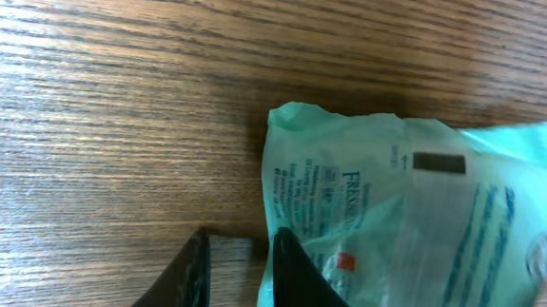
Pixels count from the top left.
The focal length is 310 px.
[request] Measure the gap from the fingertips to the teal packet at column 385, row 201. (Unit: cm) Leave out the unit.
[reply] 5
